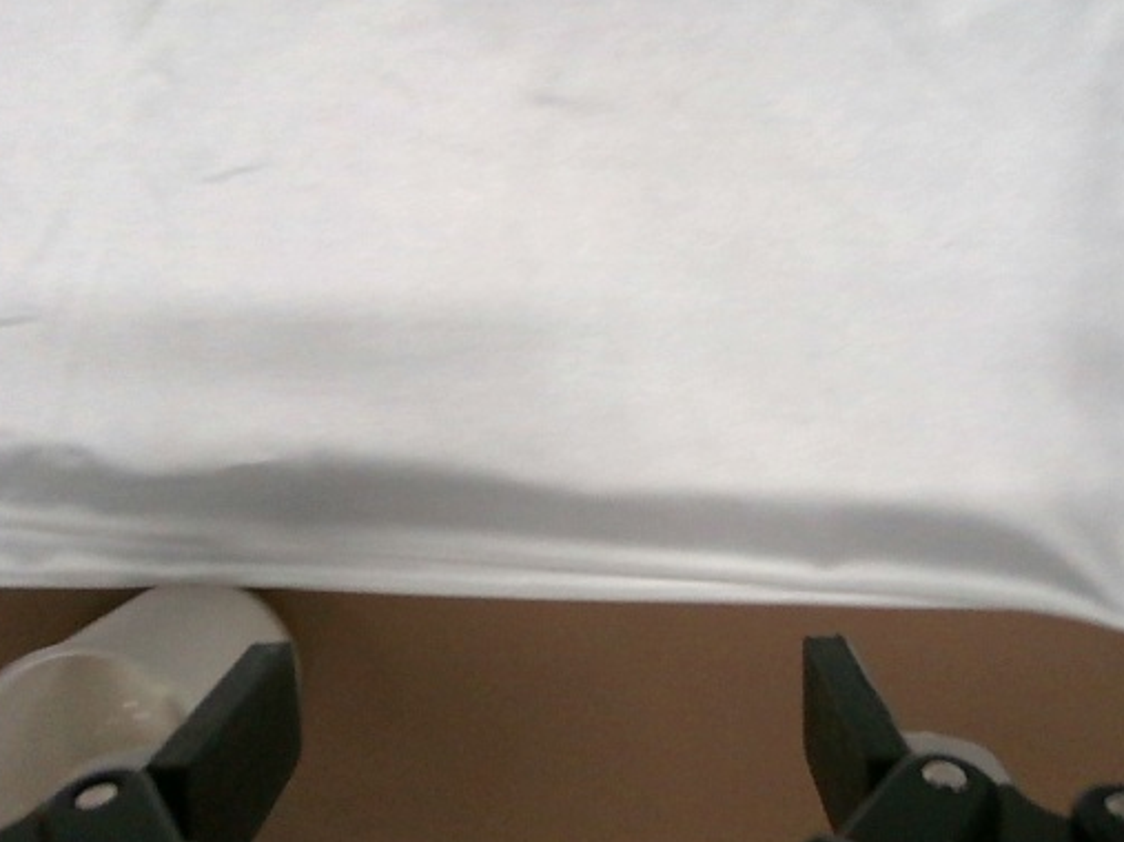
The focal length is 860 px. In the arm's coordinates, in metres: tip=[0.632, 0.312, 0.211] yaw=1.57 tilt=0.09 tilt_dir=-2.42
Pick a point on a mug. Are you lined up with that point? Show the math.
Mug: pixel (63, 716)
Where the gripper would land: (607, 452)
Gap right in the image ≈ -0.209 m
Gap up in the image ≈ -0.093 m
Image right, in the arm's axes = (cos(yaw), sin(yaw)) = (cos(1.57), sin(1.57)) = (0.001, 1.000)
Image up, in the arm's axes = (-sin(yaw), cos(yaw)) = (-1.000, 0.001)
Move = gap right × image right + gap up × image up = -0.209 × (0.001, 1.000) + (-0.093) × (-1.000, 0.001) = (0.093, -0.209) m
Goal = tip + move = (0.632, 0.312) + (0.093, -0.209) = (0.725, 0.103) m
Distance to move = √(0.093² + (-0.209)²) = 0.229 m
Lined up (within 0.02 m)? 0.229 ≥ 0.02, so no
